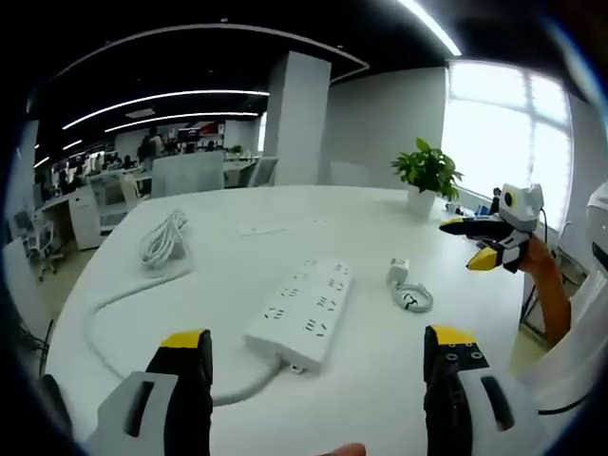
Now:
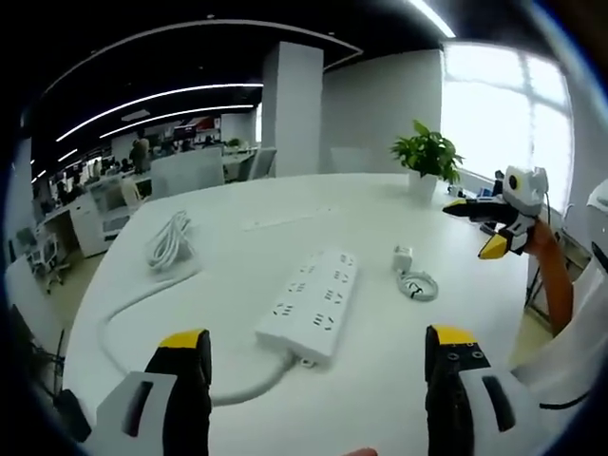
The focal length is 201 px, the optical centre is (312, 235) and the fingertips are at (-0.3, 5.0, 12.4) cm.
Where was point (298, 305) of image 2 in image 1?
[290, 310]
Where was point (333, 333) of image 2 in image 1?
[326, 340]
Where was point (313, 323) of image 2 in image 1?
[305, 328]
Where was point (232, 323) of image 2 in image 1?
[224, 324]
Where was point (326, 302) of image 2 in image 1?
[319, 309]
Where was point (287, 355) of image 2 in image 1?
[275, 360]
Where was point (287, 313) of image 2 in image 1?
[278, 317]
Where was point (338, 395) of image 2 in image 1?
[328, 402]
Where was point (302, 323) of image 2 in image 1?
[294, 328]
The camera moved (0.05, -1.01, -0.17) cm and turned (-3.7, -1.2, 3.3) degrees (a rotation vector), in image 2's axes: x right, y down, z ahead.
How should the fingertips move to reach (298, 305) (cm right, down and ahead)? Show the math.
Same point in image 1: (290, 310)
Lens distortion: small
Corrected for the turn = (290, 310) rotated by (3.7, 1.2, -3.3) degrees = (299, 296)
Disparity in y = 296 - 305 = -9 px, too small to triangulate
Depth by eye ≈ 23.8 cm
Right of the camera ≈ -1.6 cm
Down from the camera ≈ 8.6 cm
From the fingertips = (right, down, depth) - fingertips = (-1.6, 8.6, 23.8) - (-0.3, 5.0, 12.4) = (-1.3, 3.6, 11.4) cm
Would closing now pinch that exact spot? no
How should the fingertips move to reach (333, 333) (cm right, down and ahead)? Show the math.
Same point in image 1: (326, 340)
Lens distortion: too large to triangulate
Depth by eye ≈ 20.8 cm
Right of the camera ≈ 2.5 cm
Down from the camera ≈ 11.1 cm
From the fingertips = (right, down, depth) - fingertips = (2.5, 11.1, 20.8) - (-0.3, 5.0, 12.4) = (2.8, 6.1, 8.4) cm
Would closing now pinch that exact spot? no
